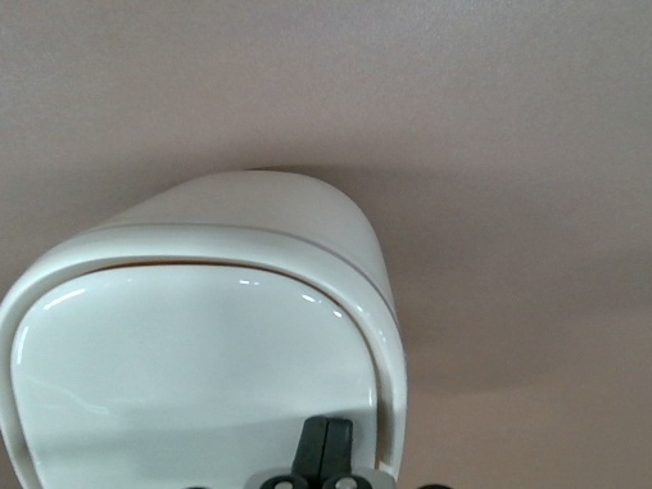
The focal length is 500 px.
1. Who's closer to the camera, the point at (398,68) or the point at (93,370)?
That's the point at (93,370).
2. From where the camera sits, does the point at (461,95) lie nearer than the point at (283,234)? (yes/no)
no
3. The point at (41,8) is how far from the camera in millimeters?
Estimated at 240 millimeters.
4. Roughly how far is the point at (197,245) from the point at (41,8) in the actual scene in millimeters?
My estimate is 179 millimeters.
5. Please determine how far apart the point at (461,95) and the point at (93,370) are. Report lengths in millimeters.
That's roughly 195 millimeters.
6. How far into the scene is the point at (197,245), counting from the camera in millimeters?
134 millimeters or so.
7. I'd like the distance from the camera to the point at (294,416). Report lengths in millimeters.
The camera is 145 millimeters from the point at (294,416).
